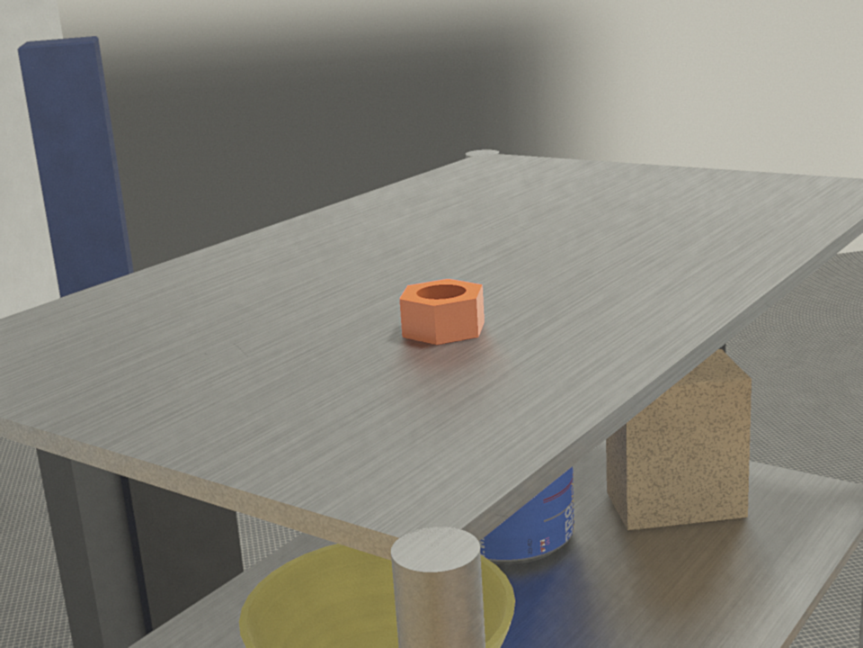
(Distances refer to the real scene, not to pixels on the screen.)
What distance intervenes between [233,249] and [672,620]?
0.250 m

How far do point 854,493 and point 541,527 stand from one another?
0.175 m

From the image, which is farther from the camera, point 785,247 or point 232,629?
point 232,629

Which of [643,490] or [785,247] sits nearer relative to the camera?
[785,247]

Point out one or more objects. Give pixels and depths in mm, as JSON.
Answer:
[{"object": "box", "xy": [685, 451], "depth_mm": 573}]

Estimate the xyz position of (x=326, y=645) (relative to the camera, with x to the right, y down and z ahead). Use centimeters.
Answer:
(-4.4, 13.7, 49.8)

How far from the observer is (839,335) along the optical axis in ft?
15.317

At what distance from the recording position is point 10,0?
540.6 centimetres

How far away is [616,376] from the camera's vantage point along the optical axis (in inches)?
13.62

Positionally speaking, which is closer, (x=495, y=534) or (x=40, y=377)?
(x=40, y=377)

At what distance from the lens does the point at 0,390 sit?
1.206 ft

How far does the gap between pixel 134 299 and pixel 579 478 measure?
288 millimetres

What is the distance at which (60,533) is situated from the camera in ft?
5.949

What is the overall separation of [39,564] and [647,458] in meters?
3.076

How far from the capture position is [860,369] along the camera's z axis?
4.318 metres

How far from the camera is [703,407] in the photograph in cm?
56.7

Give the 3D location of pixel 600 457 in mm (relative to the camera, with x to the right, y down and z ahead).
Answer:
(96, 76, 665)

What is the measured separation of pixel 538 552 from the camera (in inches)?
21.95
